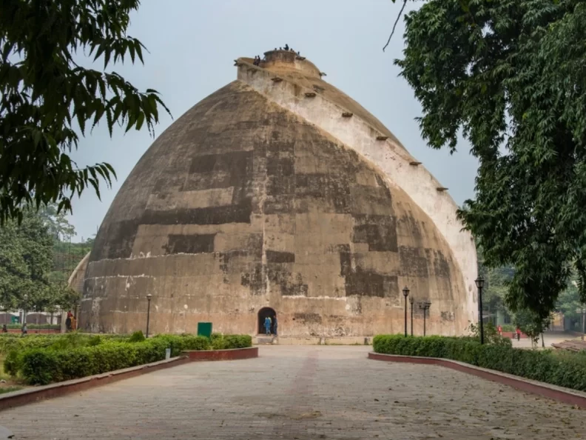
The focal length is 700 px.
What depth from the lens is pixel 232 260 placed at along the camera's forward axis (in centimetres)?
3430

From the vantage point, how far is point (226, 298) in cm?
3391

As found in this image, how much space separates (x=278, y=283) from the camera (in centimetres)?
3397

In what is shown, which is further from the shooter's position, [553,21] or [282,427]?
[553,21]

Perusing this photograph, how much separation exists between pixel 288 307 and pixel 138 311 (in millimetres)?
7594

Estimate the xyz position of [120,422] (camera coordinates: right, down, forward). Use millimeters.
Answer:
(-2191, 2580, 9053)

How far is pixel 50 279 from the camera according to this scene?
49853 mm

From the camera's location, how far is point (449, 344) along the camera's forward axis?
2065 centimetres

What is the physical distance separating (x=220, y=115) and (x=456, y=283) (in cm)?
1631

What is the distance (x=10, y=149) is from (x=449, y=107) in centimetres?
1394

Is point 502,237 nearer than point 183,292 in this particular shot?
Yes

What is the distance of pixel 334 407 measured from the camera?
10588 mm

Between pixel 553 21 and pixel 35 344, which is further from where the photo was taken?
pixel 35 344

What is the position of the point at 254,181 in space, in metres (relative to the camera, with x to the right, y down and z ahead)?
(-1.98, -1.95, 35.97)

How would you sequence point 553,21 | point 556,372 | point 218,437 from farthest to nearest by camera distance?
1. point 553,21
2. point 556,372
3. point 218,437

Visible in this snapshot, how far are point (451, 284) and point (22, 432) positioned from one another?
3175 cm

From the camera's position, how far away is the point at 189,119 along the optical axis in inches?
1646

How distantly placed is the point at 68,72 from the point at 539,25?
13252 mm

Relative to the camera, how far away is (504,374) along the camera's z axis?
14634 millimetres

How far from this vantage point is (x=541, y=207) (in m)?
14.0

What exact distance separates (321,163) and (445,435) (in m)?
29.4

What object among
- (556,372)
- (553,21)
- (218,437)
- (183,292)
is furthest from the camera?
(183,292)

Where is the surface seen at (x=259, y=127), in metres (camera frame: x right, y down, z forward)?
(-1.82, -5.00, 38.20)
